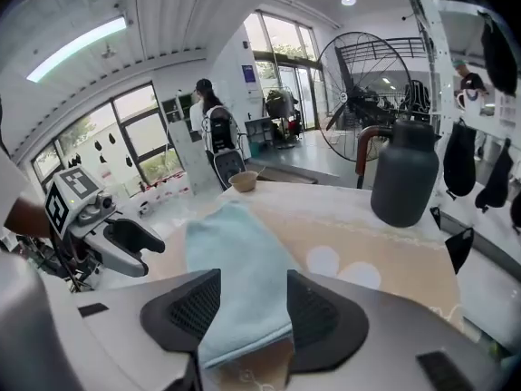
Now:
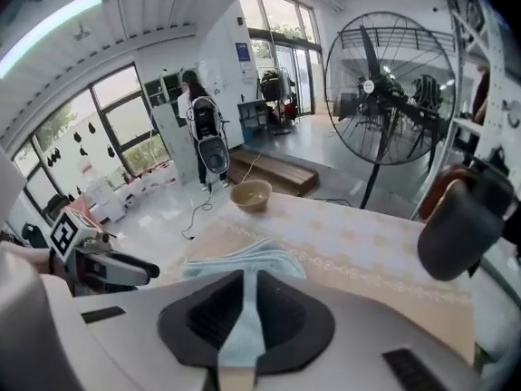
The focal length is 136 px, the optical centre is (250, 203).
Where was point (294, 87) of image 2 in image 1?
[298, 104]
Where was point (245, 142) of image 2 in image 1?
[251, 157]
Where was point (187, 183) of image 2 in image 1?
[198, 193]
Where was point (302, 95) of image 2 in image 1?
[305, 112]
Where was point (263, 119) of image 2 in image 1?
[268, 135]
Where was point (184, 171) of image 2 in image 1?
[196, 181]
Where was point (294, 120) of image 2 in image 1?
[298, 135]
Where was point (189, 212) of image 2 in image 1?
hidden
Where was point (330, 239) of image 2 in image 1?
[294, 202]
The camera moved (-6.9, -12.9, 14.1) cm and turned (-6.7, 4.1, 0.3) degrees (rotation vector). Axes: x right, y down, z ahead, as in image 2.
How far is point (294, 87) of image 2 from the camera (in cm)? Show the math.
Same point in image 1: (298, 104)
Lens distortion: too large to triangulate
Depth: about 326.0 cm
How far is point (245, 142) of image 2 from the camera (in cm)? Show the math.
Same point in image 1: (251, 157)
Lens distortion: small
Corrected for the turn = (251, 157) rotated by (6.7, -4.1, -0.3) degrees = (241, 138)
Parallax in x = 241 - 245 = -4 px, too small to triangulate
Depth: about 271.0 cm
